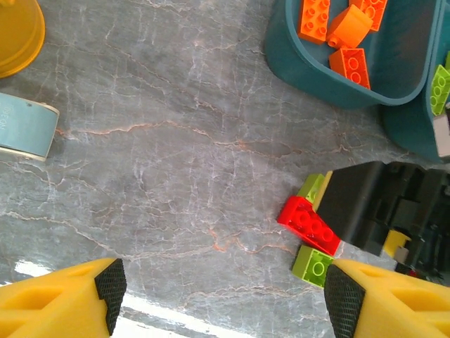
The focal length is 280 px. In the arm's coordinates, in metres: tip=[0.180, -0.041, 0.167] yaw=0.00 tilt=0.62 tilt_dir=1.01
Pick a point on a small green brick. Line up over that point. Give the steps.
Small green brick: pixel (311, 264)
Where the gripper would land: (163, 220)
Error right in the picture ~ 0.140 m
Error up in the picture ~ -0.048 m
Picture right, in the arm's axes = (cos(yaw), sin(yaw)) = (cos(0.00), sin(0.00)) = (1.000, 0.000)
Picture up, in the arm's axes = (-sin(yaw), cos(yaw)) = (0.000, 1.000)
Move = error right * picture right + error up * picture up = 0.140 * (1.000, 0.000) + (-0.048) * (0.000, 1.000) = (0.140, -0.048) m
New position = tip + move = (0.180, -0.041) + (0.140, -0.048) = (0.320, -0.089) m
Distance to move = sqrt(0.140**2 + (-0.048)**2) = 0.148 m
Lined up to begin with (within 0.02 m)? 0.148 >= 0.02, so no
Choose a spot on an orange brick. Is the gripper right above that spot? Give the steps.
Orange brick: pixel (349, 28)
Where the gripper would land: (163, 220)
Error right in the picture ~ 0.193 m
Error up in the picture ~ 0.195 m
Picture right, in the arm's axes = (cos(yaw), sin(yaw)) = (cos(0.00), sin(0.00)) = (1.000, 0.000)
Picture up, in the arm's axes = (-sin(yaw), cos(yaw)) = (0.000, 1.000)
Move = error right * picture right + error up * picture up = 0.193 * (1.000, 0.000) + 0.195 * (0.000, 1.000) = (0.193, 0.195) m
New position = tip + move = (0.180, -0.041) + (0.193, 0.195) = (0.373, 0.154) m
Distance to move = sqrt(0.193**2 + 0.195**2) = 0.274 m
Lined up (within 0.02 m)? 0.274 >= 0.02, so no
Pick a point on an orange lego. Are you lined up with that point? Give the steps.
Orange lego: pixel (313, 21)
Where the gripper would land: (163, 220)
Error right in the picture ~ 0.159 m
Error up in the picture ~ 0.205 m
Picture right, in the arm's axes = (cos(yaw), sin(yaw)) = (cos(0.00), sin(0.00)) = (1.000, 0.000)
Picture up, in the arm's axes = (-sin(yaw), cos(yaw)) = (0.000, 1.000)
Move = error right * picture right + error up * picture up = 0.159 * (1.000, 0.000) + 0.205 * (0.000, 1.000) = (0.159, 0.205) m
New position = tip + move = (0.180, -0.041) + (0.159, 0.205) = (0.339, 0.164) m
Distance to move = sqrt(0.159**2 + 0.205**2) = 0.259 m
Lined up (within 0.02 m)? 0.259 >= 0.02, so no
